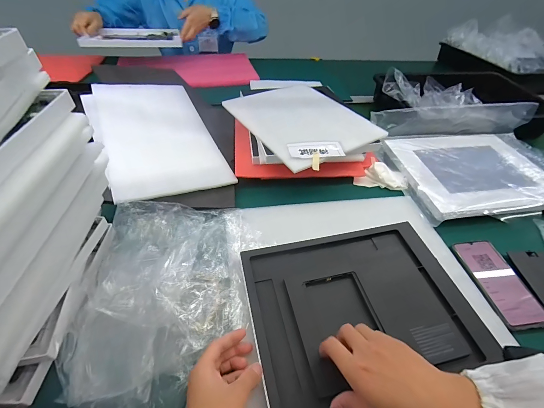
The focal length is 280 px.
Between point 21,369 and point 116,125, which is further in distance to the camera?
point 116,125

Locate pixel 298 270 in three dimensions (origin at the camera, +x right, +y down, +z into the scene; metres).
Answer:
(0.040, 0.100, 0.416)

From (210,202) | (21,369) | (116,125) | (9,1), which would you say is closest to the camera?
(21,369)

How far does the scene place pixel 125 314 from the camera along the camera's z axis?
1.199 feet

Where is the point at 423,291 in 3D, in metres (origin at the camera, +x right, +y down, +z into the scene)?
(0.219, 0.126, 0.402)

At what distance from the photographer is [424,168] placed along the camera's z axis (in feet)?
1.955

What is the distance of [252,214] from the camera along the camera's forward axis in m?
0.509

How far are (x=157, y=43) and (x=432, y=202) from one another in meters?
0.977

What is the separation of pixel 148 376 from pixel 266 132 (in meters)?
0.451

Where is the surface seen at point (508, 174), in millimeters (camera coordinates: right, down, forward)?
(504, -63, 591)

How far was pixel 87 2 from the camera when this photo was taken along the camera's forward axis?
1091mm

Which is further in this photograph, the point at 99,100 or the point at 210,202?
the point at 99,100

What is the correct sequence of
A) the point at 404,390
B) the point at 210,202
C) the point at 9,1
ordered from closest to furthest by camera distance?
the point at 404,390 → the point at 210,202 → the point at 9,1

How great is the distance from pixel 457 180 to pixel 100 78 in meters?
0.908

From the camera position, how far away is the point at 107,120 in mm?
593

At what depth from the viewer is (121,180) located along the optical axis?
1.618 ft

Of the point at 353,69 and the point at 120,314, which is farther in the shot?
the point at 353,69

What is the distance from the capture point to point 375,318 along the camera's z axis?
1.228ft

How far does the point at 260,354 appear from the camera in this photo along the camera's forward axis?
33.8 cm

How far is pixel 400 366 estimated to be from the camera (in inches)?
10.10

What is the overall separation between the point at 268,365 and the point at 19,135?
34.3cm

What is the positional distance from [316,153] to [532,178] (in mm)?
460

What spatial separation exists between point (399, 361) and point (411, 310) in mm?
141
